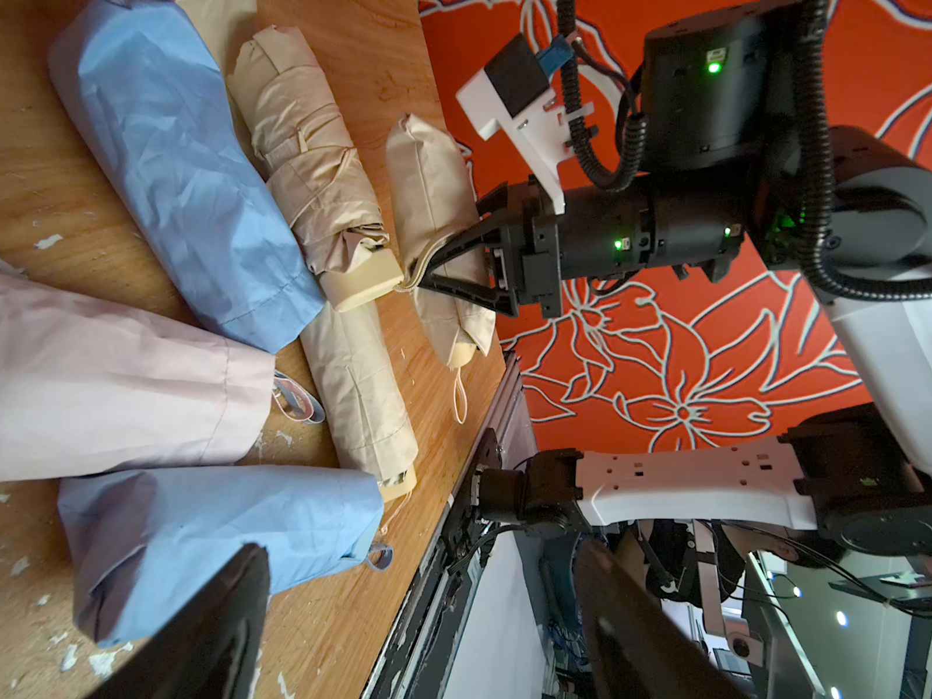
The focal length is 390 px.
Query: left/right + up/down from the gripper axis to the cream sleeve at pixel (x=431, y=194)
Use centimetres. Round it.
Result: The alignment correction needed for the cream sleeve at pixel (x=431, y=194) in the gripper's frame is 1cm to the right and 5cm up.
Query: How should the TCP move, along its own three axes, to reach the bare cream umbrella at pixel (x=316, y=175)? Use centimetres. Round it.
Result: Go 7cm to the left, 6cm up and 22cm forward.
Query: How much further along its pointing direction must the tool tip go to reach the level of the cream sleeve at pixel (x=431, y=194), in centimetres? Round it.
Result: 21cm ahead.
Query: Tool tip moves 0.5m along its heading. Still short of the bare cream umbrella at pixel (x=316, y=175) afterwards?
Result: No
